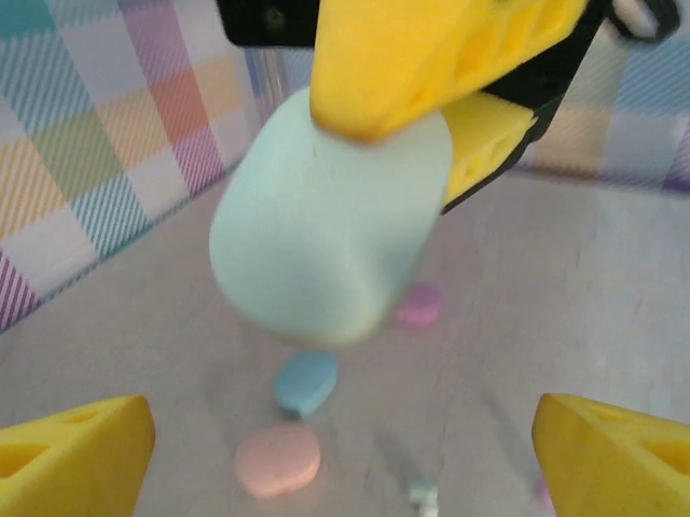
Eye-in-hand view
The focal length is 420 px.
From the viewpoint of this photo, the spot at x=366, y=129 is 7.9 cm away.
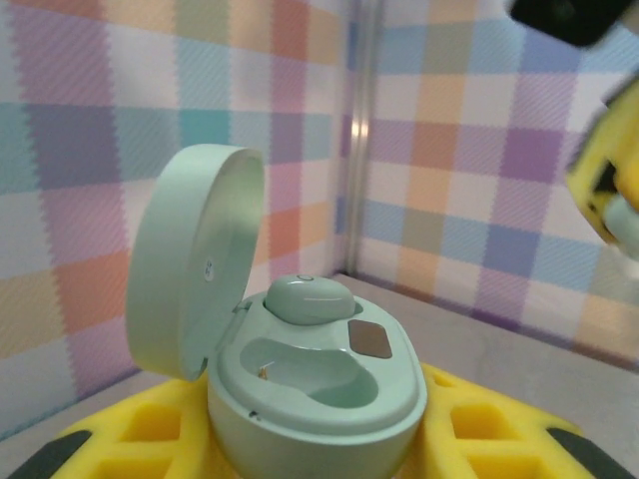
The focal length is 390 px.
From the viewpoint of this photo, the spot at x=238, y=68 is 58.1 cm away.
